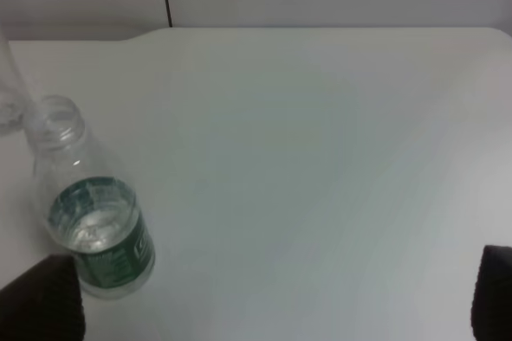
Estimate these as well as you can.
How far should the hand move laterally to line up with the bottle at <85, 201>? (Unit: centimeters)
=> 11.0 centimeters to the left
